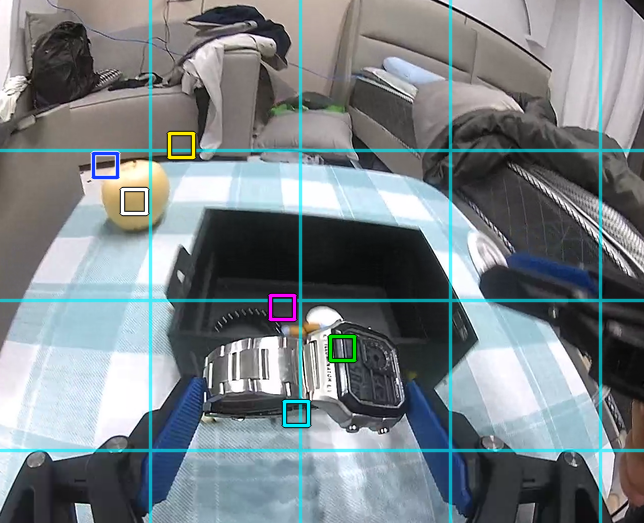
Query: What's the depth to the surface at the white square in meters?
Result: 0.259 metres.
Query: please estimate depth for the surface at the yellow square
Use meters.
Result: 1.170 metres.
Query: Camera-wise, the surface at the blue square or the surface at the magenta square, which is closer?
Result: The surface at the magenta square.
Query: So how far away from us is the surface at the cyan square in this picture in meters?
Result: 0.182 metres.
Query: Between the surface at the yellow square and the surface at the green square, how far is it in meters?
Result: 1.339 metres.
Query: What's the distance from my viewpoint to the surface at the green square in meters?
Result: 0.099 metres.
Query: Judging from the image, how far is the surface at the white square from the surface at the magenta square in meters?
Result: 0.178 metres.
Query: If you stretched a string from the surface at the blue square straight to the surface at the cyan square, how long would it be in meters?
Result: 1.501 metres.
